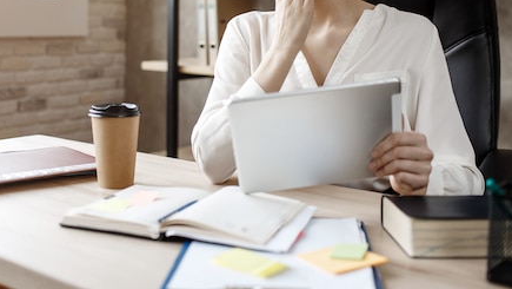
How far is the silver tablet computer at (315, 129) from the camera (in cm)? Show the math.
Edge pixels: (232, 149), (402, 127)
True span ≈ 24.3 cm
Span in the image = √((402 - 232)² + (149 - 127)²) = 171 px
Focal length ≈ 680 px
Distance = focal length · true span / span in the image = 680 · 24.3 / 171 = 96.6 cm
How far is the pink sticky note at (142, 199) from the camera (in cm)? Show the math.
Edge pixels: (130, 199), (158, 196)
True span ≈ 4.3 cm
Span in the image = √((158 - 130)² + (199 - 196)²) = 28 px
Distance = focal length · true span / span in the image = 680 · 4.3 / 28 = 104.4 cm
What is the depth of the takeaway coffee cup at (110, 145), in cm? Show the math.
Edge pixels: (114, 103), (114, 189)
True span ≈ 14.5 cm
Span in the image = 189 - 103 = 86 px
Distance = focal length · true span / span in the image = 680 · 14.5 / 86 = 114.7 cm
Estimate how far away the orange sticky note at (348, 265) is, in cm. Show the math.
Edge pixels: (298, 255), (385, 263)
True span ≈ 10.1 cm
Span in the image = √((385 - 298)² + (263 - 255)²) = 87 px
Distance = focal length · true span / span in the image = 680 · 10.1 / 87 = 78.9 cm
